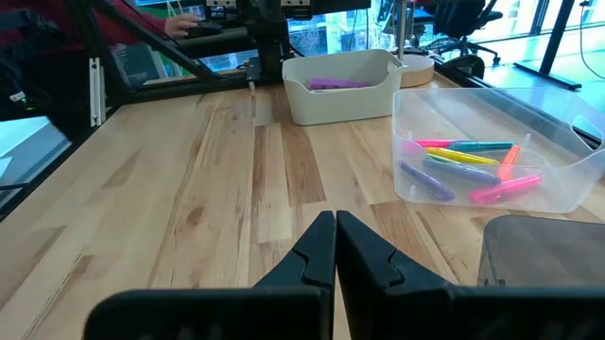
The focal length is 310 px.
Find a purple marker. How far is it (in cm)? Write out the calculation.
Pixel: (441, 193)
Edge pixels: (400, 166), (451, 200)
Size in pixels = √((451 - 400)² + (200 - 166)²) = 61 px
Real size ≈ 6.6 cm
Distance = focal length · real size / size in pixels = 310 · 6.6 / 61 = 33.5 cm
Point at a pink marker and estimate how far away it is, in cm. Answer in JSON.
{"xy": [484, 196], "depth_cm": 31.7}
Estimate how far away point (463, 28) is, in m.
2.877
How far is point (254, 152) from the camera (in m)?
0.461
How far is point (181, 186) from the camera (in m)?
0.406
